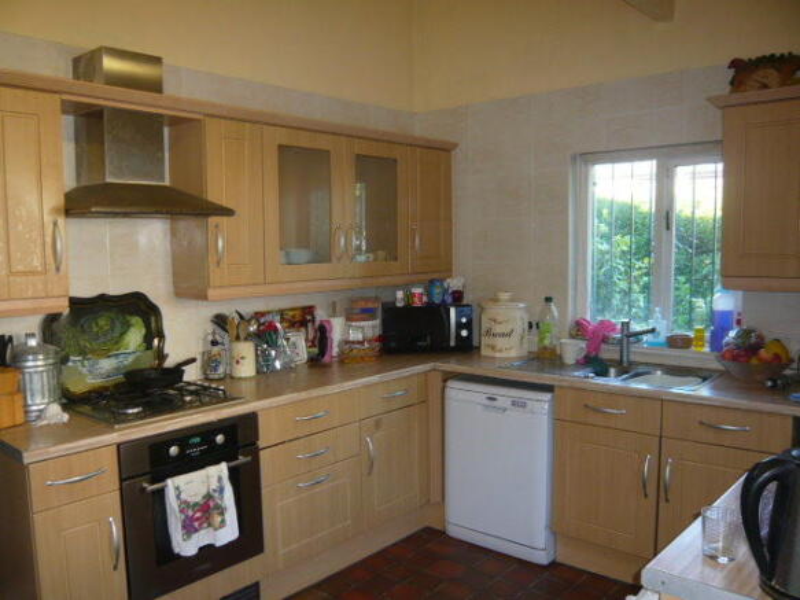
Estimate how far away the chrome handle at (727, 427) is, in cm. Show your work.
Opposite edges: (698, 423), (751, 430)
Physical size ≈ 21.5 cm
Size in pixels = √((751 - 698)² + (430 - 423)²) = 53 px
Focal length ≈ 650 px
Distance from the camera = focal length × physical size / size in pixels = 650 × 21.5 / 53 = 263.7 cm
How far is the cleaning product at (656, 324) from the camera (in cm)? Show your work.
Opposite edges: (660, 307), (653, 346)
Physical size ≈ 21.2 cm
Size in pixels = √((660 - 653)² + (346 - 307)²) = 40 px
Distance from the camera = focal length × physical size / size in pixels = 650 × 21.2 / 40 = 344.5 cm
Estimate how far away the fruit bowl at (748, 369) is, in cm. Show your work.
Opposite edges: (716, 360), (788, 368)
Physical size ≈ 34.2 cm
Size in pixels = √((788 - 716)² + (368 - 360)²) = 72 px
Distance from the camera = focal length × physical size / size in pixels = 650 × 34.2 / 72 = 308.8 cm
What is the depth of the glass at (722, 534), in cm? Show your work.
Opposite edges: (720, 505), (720, 563)
Physical size ≈ 11.2 cm
Size in pixels = 563 - 505 = 58 px
Distance from the camera = focal length × physical size / size in pixels = 650 × 11.2 / 58 = 125.5 cm
